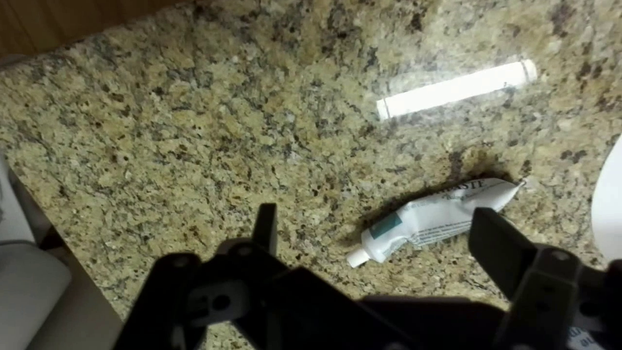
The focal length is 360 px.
**Find the distance between the point at (x=392, y=271) and the camera.**
Approximately 0.386 m

**How long would a straight line from the point at (x=109, y=176) to the point at (x=379, y=148) be?**
Approximately 0.261 m

**Does the point at (x=298, y=48) appear deeper in the image than the point at (x=109, y=176)? Yes or no?**
No

**The point at (x=392, y=271) is how far from the point at (x=298, y=48)?**
Approximately 0.250 m

